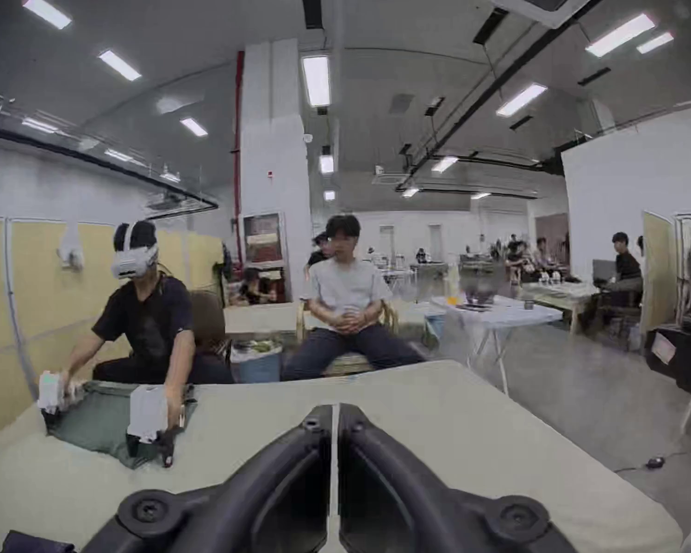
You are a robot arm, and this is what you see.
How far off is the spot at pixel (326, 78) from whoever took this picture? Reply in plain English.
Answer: It's roughly 2.92 m from the lens.
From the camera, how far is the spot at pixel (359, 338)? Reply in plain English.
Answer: Somewhere near 1.35 m.
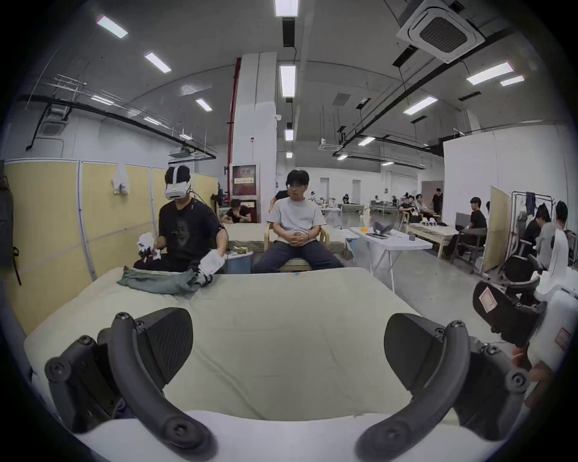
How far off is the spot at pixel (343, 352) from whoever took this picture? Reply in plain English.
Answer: It's roughly 0.46 m from the lens.
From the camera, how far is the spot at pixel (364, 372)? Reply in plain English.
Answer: Somewhere near 0.37 m.
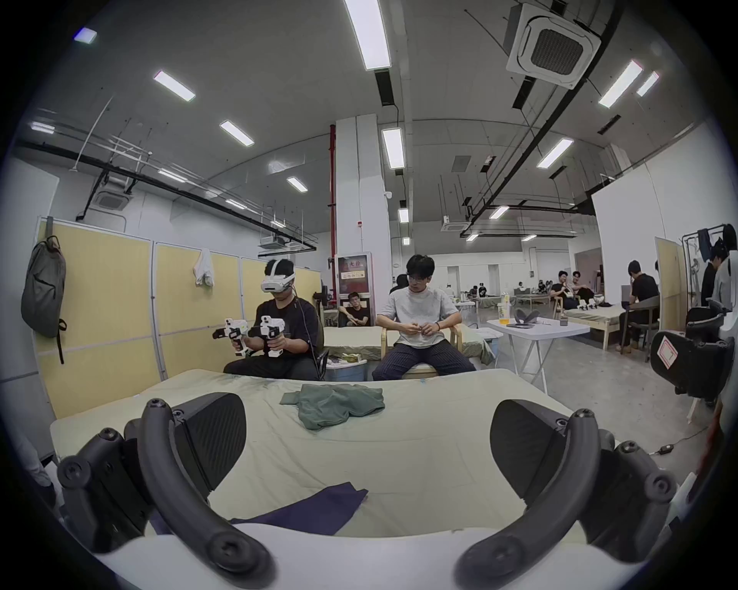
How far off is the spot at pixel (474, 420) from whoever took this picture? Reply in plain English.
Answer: It's roughly 0.61 m from the lens.
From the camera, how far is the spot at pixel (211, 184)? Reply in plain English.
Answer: Somewhere near 5.78 m.
